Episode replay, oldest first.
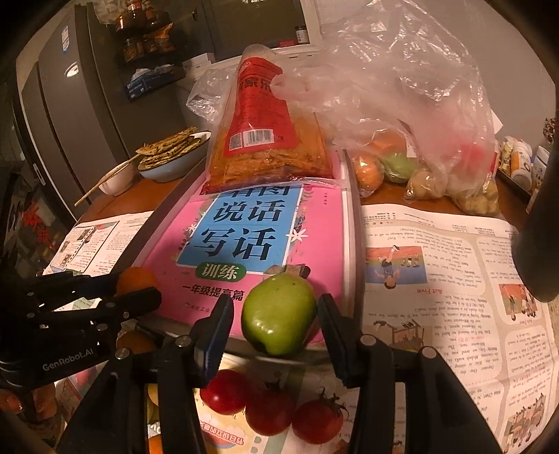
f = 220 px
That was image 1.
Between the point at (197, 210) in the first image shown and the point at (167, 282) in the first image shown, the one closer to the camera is the point at (167, 282) in the first image shown.
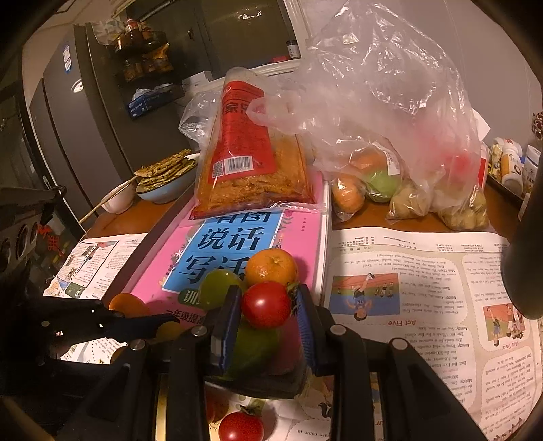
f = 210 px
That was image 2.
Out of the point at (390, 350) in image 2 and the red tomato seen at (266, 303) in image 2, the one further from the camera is the red tomato seen at (266, 303) in image 2.
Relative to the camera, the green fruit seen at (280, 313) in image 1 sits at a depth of 11.0cm.
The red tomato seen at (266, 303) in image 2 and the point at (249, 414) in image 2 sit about 8.1cm from each other.
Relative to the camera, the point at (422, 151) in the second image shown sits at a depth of 15.3cm.
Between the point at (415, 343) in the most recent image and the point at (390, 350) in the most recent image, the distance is 8.7cm.
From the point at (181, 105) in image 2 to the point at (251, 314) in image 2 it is 147.8cm.
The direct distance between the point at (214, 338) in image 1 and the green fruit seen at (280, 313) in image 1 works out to 4.2cm.
